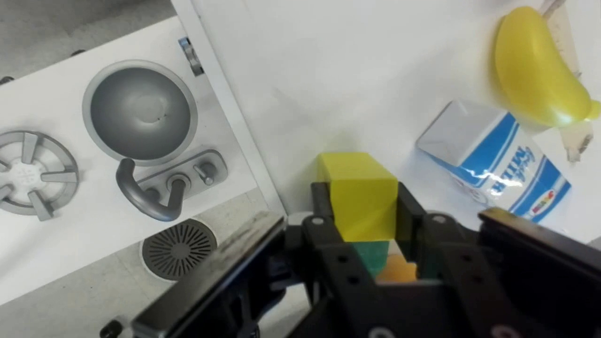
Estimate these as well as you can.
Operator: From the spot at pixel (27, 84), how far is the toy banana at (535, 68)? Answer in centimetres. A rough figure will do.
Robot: 61 cm
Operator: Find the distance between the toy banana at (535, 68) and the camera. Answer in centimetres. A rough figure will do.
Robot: 20 cm
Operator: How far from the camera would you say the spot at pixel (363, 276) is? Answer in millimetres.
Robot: 90 mm
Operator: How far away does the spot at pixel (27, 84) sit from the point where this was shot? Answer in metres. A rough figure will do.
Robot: 0.50 m
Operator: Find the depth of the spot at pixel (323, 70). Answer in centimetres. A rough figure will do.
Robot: 20 cm
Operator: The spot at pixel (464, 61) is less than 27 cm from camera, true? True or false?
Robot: True
